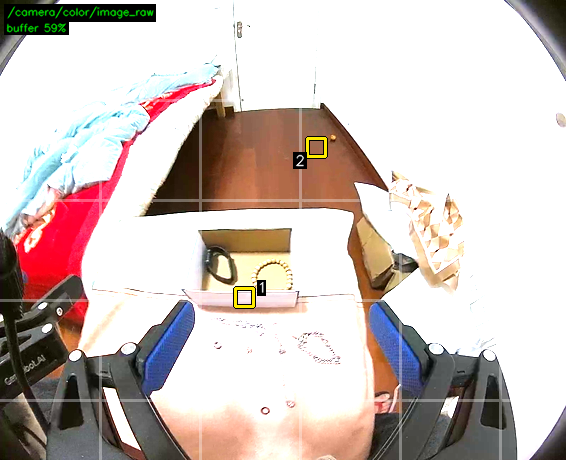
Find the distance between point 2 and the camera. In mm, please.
1539mm
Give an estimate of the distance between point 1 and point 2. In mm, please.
1490mm
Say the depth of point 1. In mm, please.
321mm
